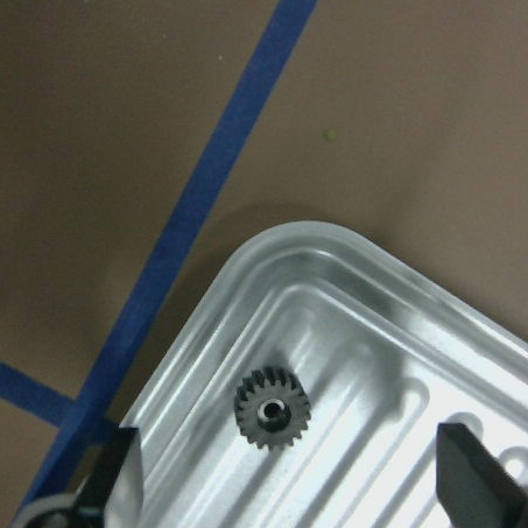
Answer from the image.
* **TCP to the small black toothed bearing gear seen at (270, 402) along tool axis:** 8 mm
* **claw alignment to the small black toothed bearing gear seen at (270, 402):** left: 4 mm, up: 9 mm
